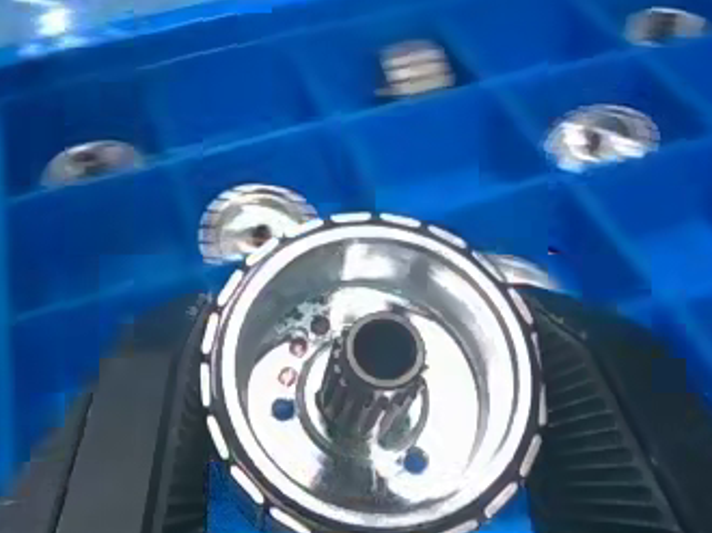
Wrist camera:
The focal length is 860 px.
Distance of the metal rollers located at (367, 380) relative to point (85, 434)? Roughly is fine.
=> 25mm
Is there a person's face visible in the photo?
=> No, there is no face visible in the photo.
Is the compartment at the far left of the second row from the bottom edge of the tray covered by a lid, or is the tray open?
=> The tray is open.
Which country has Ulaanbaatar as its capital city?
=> Mongolia
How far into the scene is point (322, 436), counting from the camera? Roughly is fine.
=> 86mm
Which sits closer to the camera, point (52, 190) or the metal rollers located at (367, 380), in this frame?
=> the metal rollers located at (367, 380)
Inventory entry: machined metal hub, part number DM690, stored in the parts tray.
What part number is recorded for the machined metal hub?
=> The recorded part number is DM690.
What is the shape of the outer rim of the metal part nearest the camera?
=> Circular
